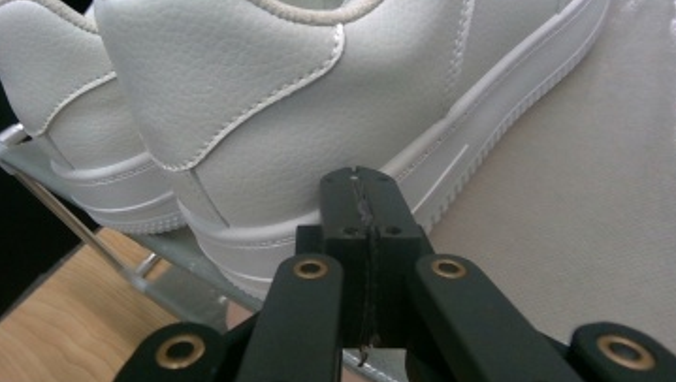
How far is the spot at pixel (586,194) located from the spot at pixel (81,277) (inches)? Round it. 19 in.
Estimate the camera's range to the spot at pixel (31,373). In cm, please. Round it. 37 cm.
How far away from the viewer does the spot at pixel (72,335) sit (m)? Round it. 0.39 m.
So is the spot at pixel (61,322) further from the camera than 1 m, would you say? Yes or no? No.
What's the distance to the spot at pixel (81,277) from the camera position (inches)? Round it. 17 in.
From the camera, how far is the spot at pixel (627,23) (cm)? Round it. 20 cm.
